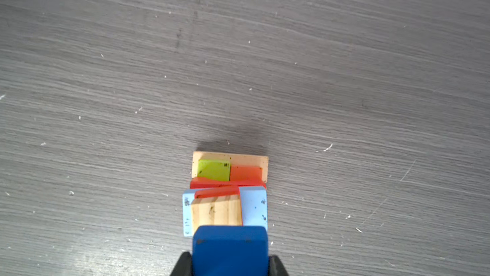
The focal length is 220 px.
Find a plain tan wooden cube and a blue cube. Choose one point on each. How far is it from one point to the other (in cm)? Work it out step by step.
Plain tan wooden cube: pixel (212, 210), depth ~ 13.4 cm
Blue cube: pixel (229, 249), depth ~ 8.0 cm
Gap in the image plane ~ 1.3 cm
Depth gap = 13.4 - 8.0 = 5.4 cm
Distance = sqrt(gap in the image plane**2 + depth gap**2) = sqrt(1.3**2 + 5.4**2) = 5.6 cm
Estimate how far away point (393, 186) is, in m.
0.242
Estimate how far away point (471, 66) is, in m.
0.247
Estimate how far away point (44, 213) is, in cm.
22.5
